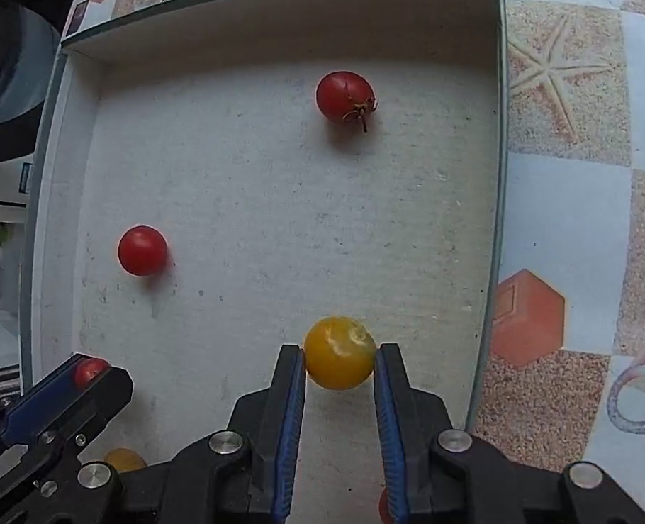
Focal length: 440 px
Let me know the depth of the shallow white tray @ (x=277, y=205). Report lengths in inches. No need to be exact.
Its depth is about 6 in.
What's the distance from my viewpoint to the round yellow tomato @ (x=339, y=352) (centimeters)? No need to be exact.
Depth: 13 cm.
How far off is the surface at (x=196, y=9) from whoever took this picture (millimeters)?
Roughly 151 mm.
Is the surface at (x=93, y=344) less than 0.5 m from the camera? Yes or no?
Yes.
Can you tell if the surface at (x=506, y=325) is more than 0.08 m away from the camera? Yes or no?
Yes.
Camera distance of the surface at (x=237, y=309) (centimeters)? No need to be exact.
Maybe 17 cm.
